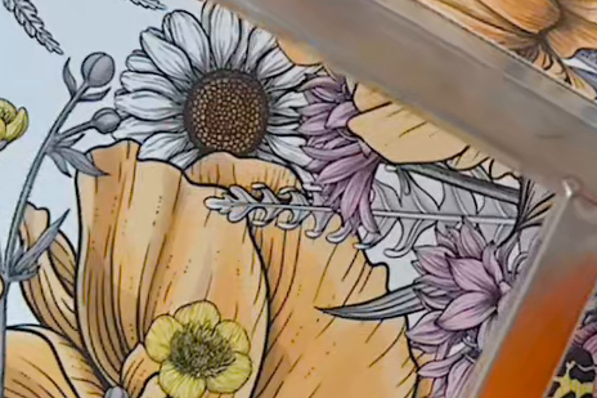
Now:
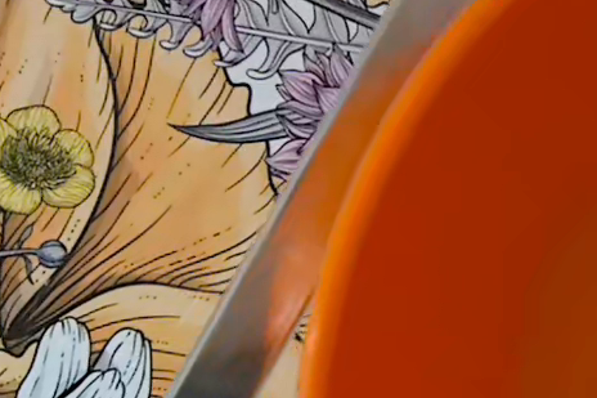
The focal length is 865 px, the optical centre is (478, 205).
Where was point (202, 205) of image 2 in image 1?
[348, 381]
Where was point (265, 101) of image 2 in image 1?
[402, 277]
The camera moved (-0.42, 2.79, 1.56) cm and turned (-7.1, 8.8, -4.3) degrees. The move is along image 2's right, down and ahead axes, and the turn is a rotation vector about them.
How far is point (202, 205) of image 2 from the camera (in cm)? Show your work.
In image 1: (348, 381)
Lens distortion: small, but non-square pixels can throw off triangulation
Depth ≈ 53.3 cm
